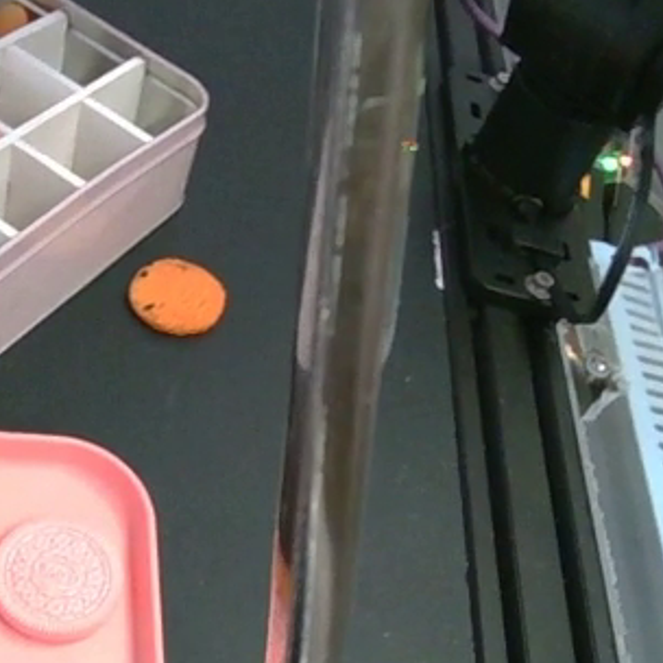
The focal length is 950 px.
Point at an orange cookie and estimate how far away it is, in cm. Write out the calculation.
Pixel: (175, 293)
Endpoints: (131, 282), (222, 312)
Size in pixels = sqrt((222 - 131)^2 + (312 - 282)^2) = 96 px
Actual size ≈ 4.2 cm
Depth = focal length * actual size / size in pixels = 950 * 4.2 / 96 = 41.6 cm
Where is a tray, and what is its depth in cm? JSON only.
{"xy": [86, 195], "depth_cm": 36.5}
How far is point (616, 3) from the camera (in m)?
0.404
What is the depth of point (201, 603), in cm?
33.3
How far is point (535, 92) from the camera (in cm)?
46.2
